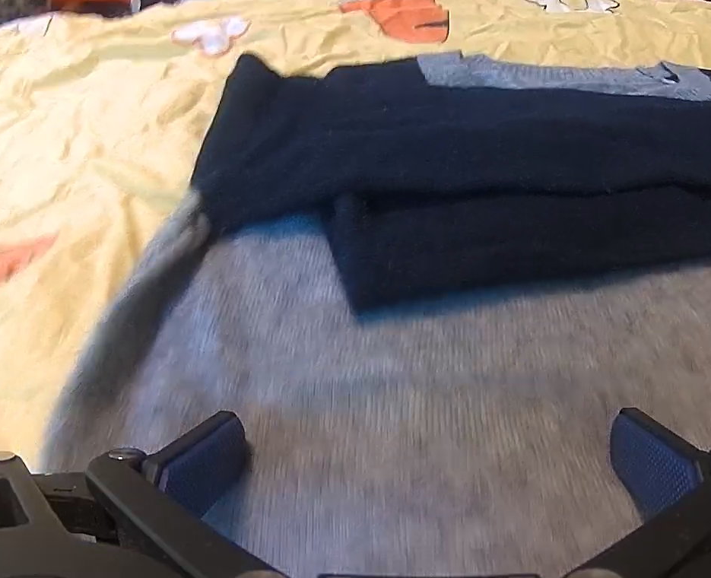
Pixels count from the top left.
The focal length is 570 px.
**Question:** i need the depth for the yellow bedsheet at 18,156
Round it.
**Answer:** 31 cm

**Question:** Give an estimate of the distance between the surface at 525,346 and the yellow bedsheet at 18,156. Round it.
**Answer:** 32 cm

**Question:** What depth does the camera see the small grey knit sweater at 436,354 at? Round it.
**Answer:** 16 cm

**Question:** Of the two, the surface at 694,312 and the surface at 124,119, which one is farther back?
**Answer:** The surface at 124,119

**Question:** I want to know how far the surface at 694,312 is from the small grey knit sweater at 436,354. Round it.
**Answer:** 9 cm

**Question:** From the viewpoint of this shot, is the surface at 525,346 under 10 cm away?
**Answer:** Nope

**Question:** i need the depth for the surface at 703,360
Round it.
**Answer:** 15 cm

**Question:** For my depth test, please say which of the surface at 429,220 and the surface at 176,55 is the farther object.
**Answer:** The surface at 176,55

